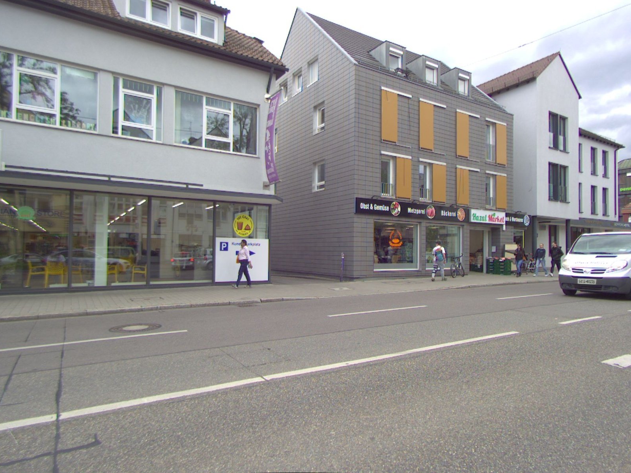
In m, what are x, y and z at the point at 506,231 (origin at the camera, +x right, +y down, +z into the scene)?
(10.98, -0.26, 22.86)

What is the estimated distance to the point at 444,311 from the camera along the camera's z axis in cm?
844

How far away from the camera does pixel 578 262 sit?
40.8 ft

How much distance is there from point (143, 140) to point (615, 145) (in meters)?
40.8

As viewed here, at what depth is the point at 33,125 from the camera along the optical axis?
10.7 m

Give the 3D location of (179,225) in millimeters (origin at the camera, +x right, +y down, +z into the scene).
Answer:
(-6043, -457, 16965)

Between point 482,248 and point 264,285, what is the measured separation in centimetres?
1469

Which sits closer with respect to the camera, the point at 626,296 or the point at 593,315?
the point at 593,315

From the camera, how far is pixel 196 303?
9645 millimetres

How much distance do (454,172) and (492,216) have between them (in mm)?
3618

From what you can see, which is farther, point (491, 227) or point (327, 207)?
point (491, 227)

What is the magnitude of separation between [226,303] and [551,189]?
24.4 metres

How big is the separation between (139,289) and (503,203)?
65.2 ft

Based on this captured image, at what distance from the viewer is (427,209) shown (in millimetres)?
19090

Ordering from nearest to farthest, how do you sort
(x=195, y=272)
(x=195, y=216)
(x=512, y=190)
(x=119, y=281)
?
1. (x=119, y=281)
2. (x=195, y=272)
3. (x=195, y=216)
4. (x=512, y=190)

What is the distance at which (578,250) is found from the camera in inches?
507

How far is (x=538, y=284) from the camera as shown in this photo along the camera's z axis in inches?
604

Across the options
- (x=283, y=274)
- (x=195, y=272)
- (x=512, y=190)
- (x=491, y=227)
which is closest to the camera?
(x=195, y=272)

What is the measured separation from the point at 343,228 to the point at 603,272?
29.9ft

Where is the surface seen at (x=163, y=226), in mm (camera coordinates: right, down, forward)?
(-6611, -422, 16617)

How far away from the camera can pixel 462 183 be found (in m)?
20.6

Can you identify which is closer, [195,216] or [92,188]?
[92,188]

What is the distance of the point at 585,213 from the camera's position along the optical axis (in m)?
33.5
